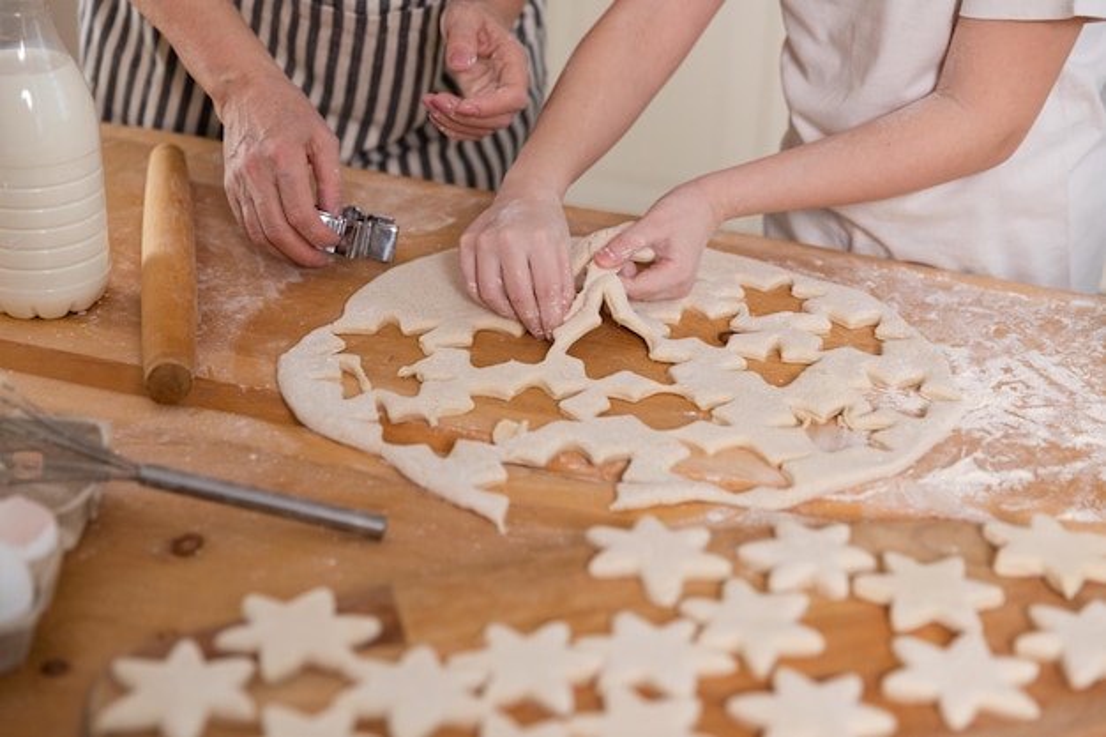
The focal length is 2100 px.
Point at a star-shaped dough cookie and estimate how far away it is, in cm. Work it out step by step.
Location: (297, 633)
Endpoints: (216, 637), (378, 630)
Span in the image = sqrt((378 - 216)^2 + (637 - 630)^2) = 162 px
Actual span ≈ 7.7 cm
Depth = focal length * actual span / span in the image = 2100 * 7.7 / 162 = 99.8 cm
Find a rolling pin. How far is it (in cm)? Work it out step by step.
Location: (168, 278)
Endpoints: (166, 144), (168, 403)
Span in the image = sqrt((168 - 166)^2 + (403 - 144)^2) = 259 px
Actual span ≈ 15.6 cm
Depth = focal length * actual span / span in the image = 2100 * 15.6 / 259 = 126.5 cm
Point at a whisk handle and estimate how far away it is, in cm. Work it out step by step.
Location: (262, 501)
Endpoints: (136, 472), (386, 527)
Span in the image = sqrt((386 - 136)^2 + (527 - 472)^2) = 256 px
Actual span ≈ 12.7 cm
Depth = focal length * actual span / span in the image = 2100 * 12.7 / 256 = 104.2 cm
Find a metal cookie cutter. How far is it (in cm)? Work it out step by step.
Location: (361, 234)
Endpoints: (318, 216), (394, 243)
Span in the image = sqrt((394 - 318)^2 + (243 - 216)^2) = 81 px
Actual span ≈ 5.2 cm
Depth = focal length * actual span / span in the image = 2100 * 5.2 / 81 = 134.8 cm
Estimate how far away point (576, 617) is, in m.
1.030
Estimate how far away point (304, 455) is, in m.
1.153
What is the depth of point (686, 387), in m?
1.227
